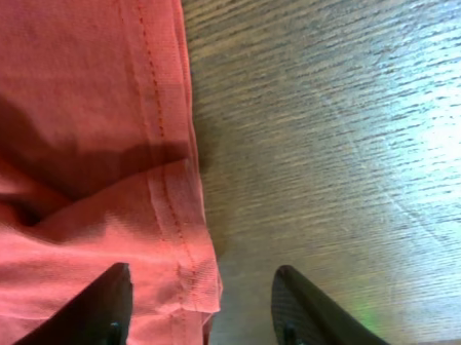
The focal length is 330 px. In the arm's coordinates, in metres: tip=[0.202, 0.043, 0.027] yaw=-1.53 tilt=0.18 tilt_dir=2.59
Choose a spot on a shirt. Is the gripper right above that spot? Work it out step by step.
Shirt: at (30, 129)
Going straight down, the gripper lands at: (211, 194)
Error right in the picture ≈ -0.065 m
Error up in the picture ≈ 0.025 m
Picture right, in the arm's axes = (cos(yaw), sin(yaw)) = (cos(-1.53), sin(-1.53)) = (0.041, -0.999)
Picture up, in the arm's axes = (-sin(yaw), cos(yaw)) = (0.999, 0.041)
Move = error right × picture right + error up × picture up = -0.065 × (0.041, -0.999) + 0.025 × (0.999, 0.041) = (0.022, 0.066) m
Target = tip + move = (0.202, 0.043) + (0.022, 0.066) = (0.224, 0.109) m
Length of the move = √(0.022² + 0.066²) = 0.070 m
Lined up (within 0.02 m)? 0.070 ≥ 0.02, so no
